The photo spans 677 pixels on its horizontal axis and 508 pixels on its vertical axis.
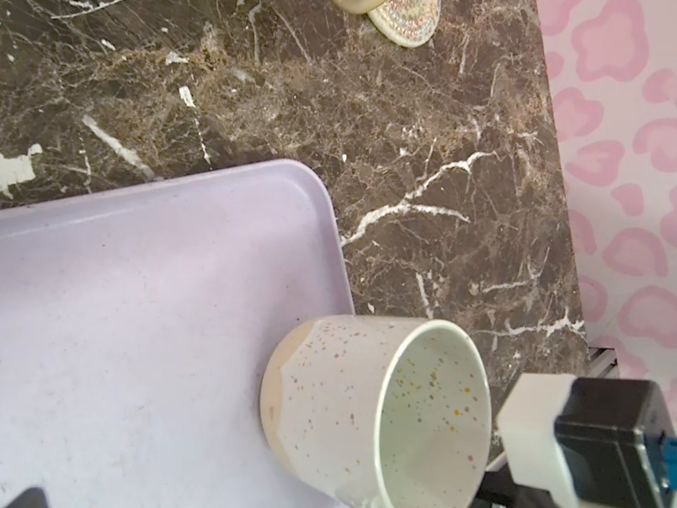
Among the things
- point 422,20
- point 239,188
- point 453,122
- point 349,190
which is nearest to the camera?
point 239,188

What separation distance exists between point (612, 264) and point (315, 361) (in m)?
0.539

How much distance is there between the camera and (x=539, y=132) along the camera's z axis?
55.5cm

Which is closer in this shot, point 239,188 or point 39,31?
point 39,31

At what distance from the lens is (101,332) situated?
0.685 feet

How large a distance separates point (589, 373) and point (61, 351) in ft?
1.938

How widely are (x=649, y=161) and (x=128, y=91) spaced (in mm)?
597

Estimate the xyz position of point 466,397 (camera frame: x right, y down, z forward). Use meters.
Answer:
(0.063, 0.069, 0.256)

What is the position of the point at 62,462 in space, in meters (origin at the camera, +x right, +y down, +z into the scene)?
(-0.121, 0.085, 0.194)

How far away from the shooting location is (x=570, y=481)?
172mm

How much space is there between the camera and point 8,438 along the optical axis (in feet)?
0.590

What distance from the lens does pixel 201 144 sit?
0.255 metres

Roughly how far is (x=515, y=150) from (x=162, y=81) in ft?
1.258

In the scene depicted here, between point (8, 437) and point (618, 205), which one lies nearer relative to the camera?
point (8, 437)

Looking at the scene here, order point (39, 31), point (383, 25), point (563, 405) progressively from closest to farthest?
point (563, 405), point (39, 31), point (383, 25)

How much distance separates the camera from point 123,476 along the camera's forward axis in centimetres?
21.2

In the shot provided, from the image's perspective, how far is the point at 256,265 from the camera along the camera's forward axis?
0.890ft

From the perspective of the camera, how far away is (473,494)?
0.243 m

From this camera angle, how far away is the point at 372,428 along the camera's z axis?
20.7cm

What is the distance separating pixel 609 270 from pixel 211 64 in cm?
57.7

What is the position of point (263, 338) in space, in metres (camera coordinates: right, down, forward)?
(-0.046, 0.046, 0.272)

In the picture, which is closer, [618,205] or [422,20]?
[422,20]

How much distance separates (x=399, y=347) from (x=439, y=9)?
0.311m
